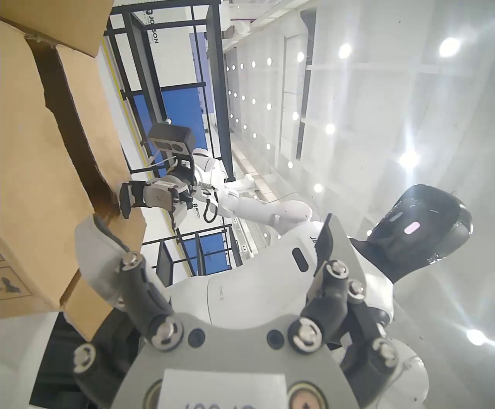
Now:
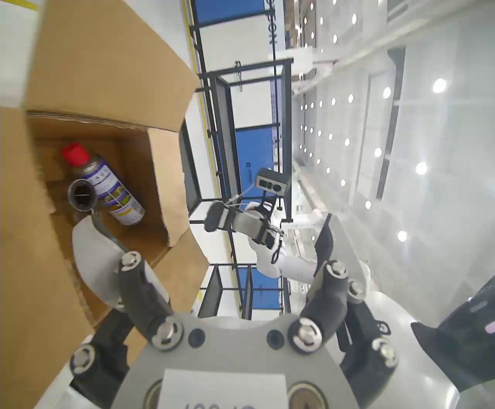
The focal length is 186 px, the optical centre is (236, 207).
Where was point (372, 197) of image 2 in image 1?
[293, 158]
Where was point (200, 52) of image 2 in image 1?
out of view
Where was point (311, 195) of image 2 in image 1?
[242, 161]
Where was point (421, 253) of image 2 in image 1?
[332, 199]
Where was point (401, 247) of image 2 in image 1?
[317, 197]
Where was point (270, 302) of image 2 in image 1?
[220, 264]
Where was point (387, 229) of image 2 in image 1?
[306, 183]
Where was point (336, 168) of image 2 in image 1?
[261, 133]
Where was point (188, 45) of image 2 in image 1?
out of view
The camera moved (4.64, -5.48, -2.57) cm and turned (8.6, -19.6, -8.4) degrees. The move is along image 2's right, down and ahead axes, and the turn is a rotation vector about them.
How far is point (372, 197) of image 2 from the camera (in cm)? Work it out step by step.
In image 1: (293, 158)
Lens distortion: small
With the camera's turn undone = (293, 158) rotated by (-8.6, 19.6, 8.4) degrees = (377, 196)
Disparity in x = 377 - 372 = 5 px, too small to triangulate
Depth ≈ 511.1 cm
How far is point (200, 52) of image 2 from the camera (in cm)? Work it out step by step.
In image 1: out of view, so can't triangulate
Depth ≈ 251.0 cm
